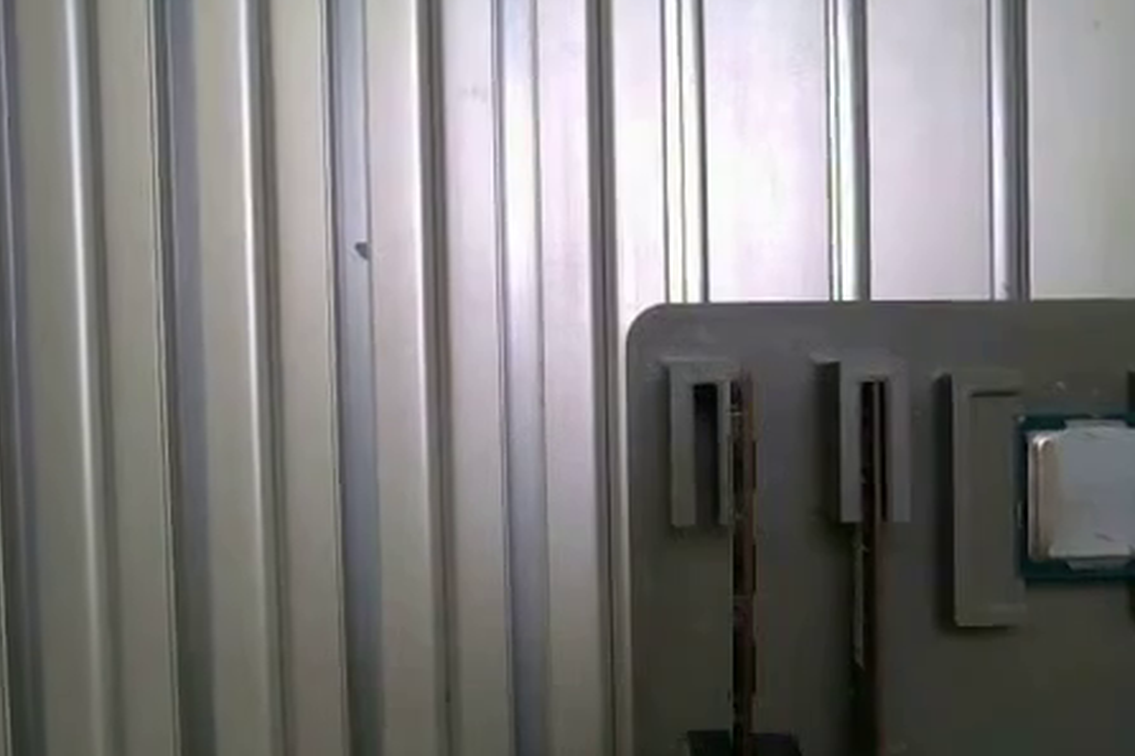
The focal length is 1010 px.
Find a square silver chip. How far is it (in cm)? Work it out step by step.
Position in the image: (1100, 487)
Edge pixels: (1098, 418), (1098, 568)
Size in the image = 568 - 418 = 150 px
Real size: about 3.4 cm
Depth = focal length * real size / size in the image = 1010 * 3.4 / 150 = 22.9 cm
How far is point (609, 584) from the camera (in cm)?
23.9
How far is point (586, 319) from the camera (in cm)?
23.7
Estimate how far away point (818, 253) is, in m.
0.239
